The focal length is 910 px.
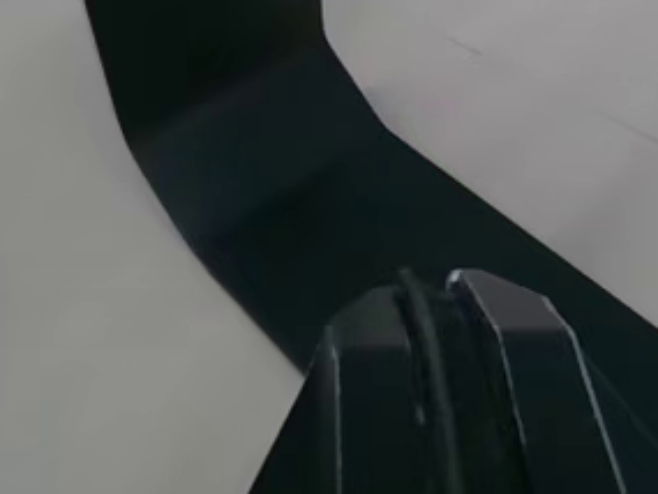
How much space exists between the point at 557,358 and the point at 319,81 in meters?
0.14

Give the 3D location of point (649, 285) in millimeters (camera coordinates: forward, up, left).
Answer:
(172, -7, -61)

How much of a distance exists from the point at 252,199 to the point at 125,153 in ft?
0.11

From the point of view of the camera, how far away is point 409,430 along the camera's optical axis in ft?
0.22

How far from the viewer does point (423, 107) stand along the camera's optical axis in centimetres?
21.1

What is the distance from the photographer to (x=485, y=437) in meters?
0.07

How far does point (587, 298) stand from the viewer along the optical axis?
0.564 ft

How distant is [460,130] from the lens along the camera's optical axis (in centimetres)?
20.5

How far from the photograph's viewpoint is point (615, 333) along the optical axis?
0.17 metres

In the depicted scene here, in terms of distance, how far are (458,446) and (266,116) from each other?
0.461 ft

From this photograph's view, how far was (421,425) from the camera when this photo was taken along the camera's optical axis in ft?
0.22

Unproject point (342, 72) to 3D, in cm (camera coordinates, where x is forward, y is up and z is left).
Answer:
(20.7, 4.0, -0.3)

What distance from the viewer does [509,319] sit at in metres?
0.08

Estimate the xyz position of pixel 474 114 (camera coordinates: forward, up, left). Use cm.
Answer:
(20.8, 3.0, -3.3)

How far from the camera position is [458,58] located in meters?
0.22
